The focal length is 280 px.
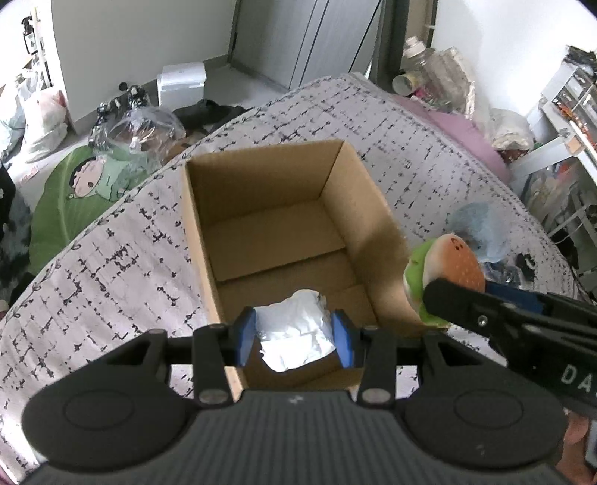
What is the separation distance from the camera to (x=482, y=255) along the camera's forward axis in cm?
33.0

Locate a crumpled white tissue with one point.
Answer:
(294, 341)

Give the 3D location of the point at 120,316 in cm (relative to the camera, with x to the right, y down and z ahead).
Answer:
(-16.6, 6.4, 22.0)

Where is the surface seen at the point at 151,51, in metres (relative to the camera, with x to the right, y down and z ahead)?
(-0.638, -0.876, 0.875)

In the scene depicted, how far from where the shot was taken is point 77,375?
0.05 meters

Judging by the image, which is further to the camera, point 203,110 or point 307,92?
point 203,110

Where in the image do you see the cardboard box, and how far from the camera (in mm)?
(261, 179), 256 mm

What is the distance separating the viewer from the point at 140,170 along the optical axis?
817 millimetres

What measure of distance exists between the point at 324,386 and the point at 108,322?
210 mm

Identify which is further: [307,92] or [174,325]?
[307,92]

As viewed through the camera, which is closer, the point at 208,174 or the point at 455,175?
the point at 208,174

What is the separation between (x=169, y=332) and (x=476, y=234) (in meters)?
0.38

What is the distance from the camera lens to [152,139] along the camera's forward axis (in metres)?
0.85

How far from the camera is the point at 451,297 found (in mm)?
115

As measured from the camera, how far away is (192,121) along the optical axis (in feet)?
3.11

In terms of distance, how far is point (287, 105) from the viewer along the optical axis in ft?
1.35

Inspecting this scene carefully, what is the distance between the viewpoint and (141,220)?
265 millimetres

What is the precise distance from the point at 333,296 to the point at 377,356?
0.20 metres

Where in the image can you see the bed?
(112, 261)

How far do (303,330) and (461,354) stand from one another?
0.08m
